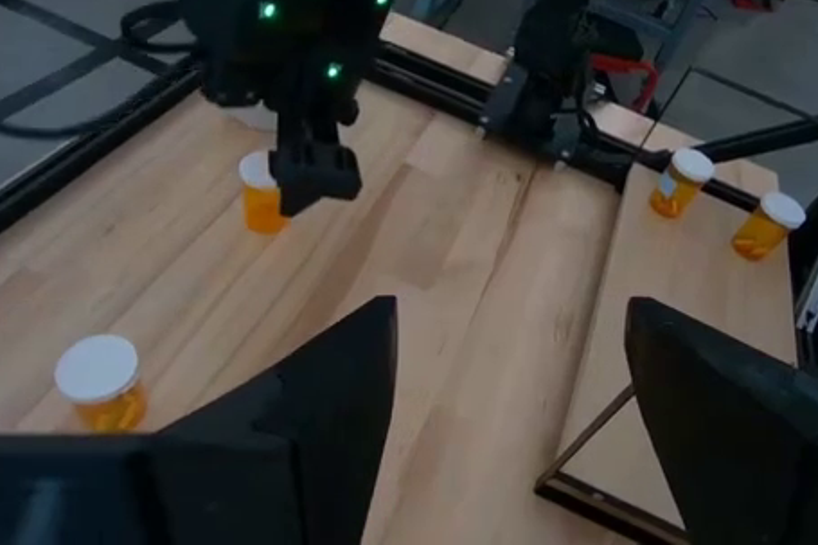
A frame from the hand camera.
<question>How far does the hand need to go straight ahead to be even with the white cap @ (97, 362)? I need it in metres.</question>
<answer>roughly 0.22 metres</answer>
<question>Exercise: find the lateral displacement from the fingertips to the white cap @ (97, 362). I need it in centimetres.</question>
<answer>left by 25 centimetres</answer>
